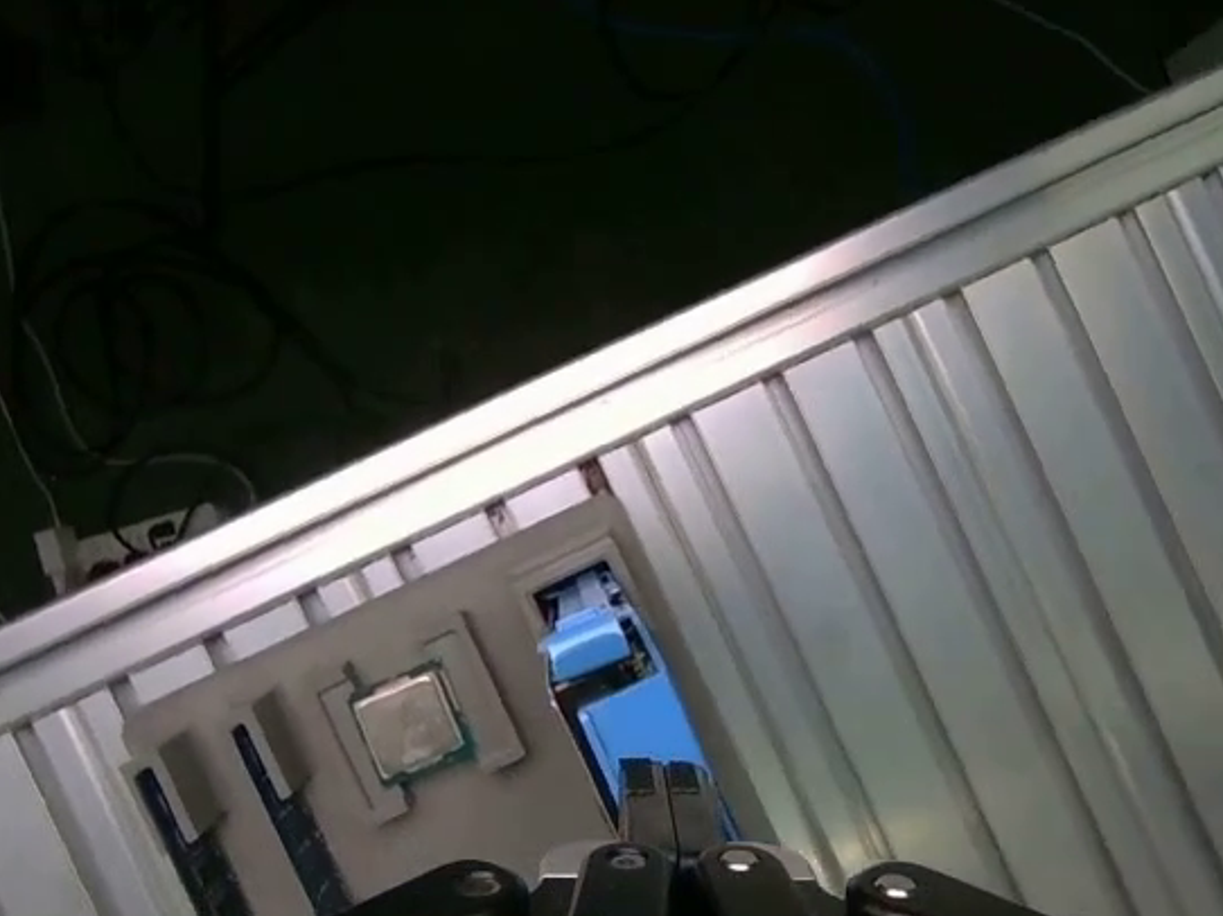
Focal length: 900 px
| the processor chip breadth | 3.5 centimetres |
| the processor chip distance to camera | 32.4 centimetres |
